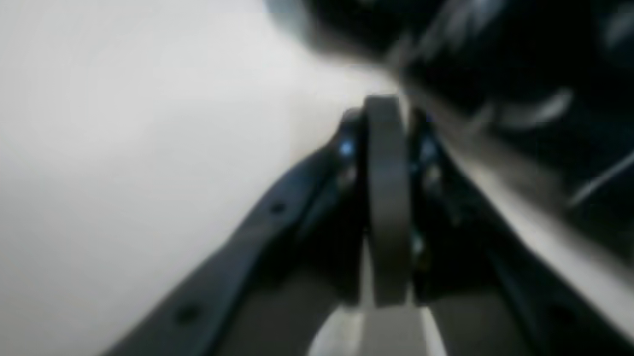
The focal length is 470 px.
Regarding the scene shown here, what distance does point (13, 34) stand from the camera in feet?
0.405

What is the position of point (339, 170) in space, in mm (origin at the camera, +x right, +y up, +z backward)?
(5, 2, -93)

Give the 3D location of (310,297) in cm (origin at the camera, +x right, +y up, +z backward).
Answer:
(-0.1, -2.3, -9.0)

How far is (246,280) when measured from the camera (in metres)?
0.070

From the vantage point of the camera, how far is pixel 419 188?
0.296 ft

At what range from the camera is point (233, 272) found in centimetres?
7.1

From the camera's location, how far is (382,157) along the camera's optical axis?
0.093 meters

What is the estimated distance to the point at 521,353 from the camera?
0.057m

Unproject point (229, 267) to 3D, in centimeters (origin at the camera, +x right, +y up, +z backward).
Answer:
(-1.3, -1.3, -7.2)

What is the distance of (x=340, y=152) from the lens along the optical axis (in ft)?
0.316

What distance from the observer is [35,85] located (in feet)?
0.413

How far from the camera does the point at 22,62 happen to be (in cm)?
12.5
